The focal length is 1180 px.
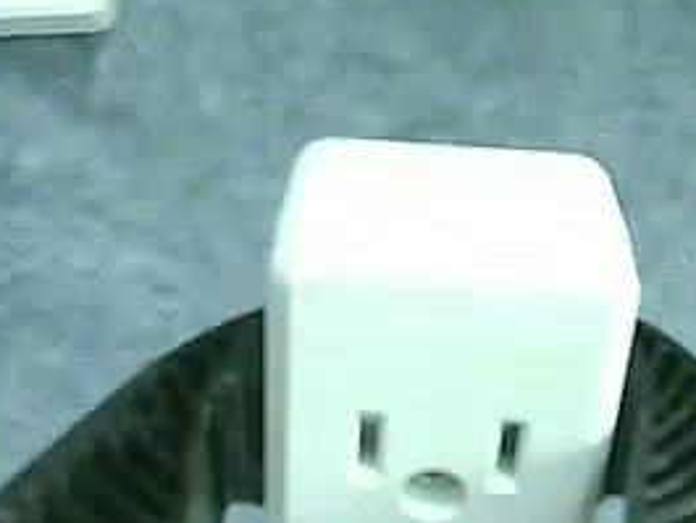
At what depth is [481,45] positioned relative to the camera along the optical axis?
10.16 inches

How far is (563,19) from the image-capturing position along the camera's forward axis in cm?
25.9

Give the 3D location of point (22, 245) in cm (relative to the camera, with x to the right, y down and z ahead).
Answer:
(-6.9, -0.4, 25.7)

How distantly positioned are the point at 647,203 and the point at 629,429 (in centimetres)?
16.1

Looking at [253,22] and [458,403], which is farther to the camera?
[253,22]

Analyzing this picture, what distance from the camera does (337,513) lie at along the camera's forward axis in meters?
0.117

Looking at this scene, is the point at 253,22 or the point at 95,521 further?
the point at 253,22

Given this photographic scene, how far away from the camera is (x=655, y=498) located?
4.00 inches

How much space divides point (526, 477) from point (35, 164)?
0.549ft

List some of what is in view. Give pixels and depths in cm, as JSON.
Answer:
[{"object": "outlet socket", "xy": [447, 269], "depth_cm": 10.5}]

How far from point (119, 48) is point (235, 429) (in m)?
0.155

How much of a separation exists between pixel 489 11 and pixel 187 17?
66 mm

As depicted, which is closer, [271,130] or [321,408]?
[321,408]

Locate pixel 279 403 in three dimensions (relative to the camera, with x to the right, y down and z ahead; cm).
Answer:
(-0.6, 1.3, 11.2)

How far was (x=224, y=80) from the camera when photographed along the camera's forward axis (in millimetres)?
255

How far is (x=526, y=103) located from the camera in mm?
261

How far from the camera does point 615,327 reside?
0.107 m

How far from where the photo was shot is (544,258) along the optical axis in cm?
10.6
